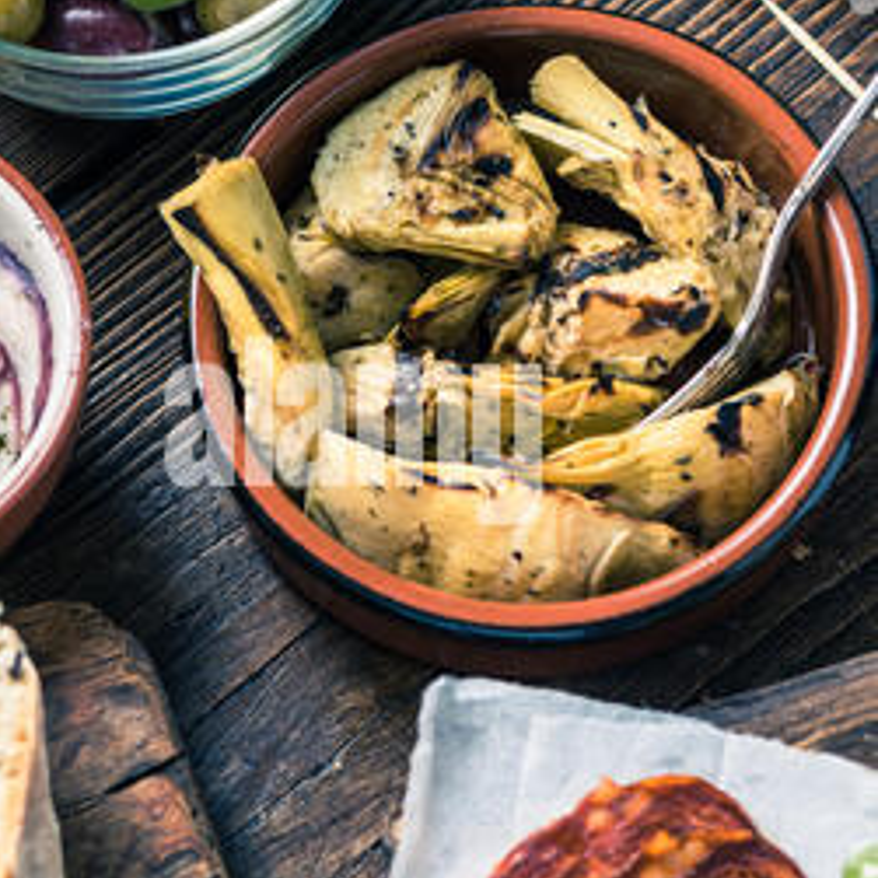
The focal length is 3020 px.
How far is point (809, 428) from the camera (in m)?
0.497
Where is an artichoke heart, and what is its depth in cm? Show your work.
Position in the image: (480, 529)
Edges: (309, 491), (687, 561)
Size in the image = √((687 − 309)² + (561 − 491)²) = 384 px
Physical size ≈ 6.2 cm
Distance from the camera = focal length × physical size ÷ size in the image = 3020 × 6.2 ÷ 384 = 48.8 cm
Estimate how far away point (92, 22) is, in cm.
51.3
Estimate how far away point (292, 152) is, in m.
0.519
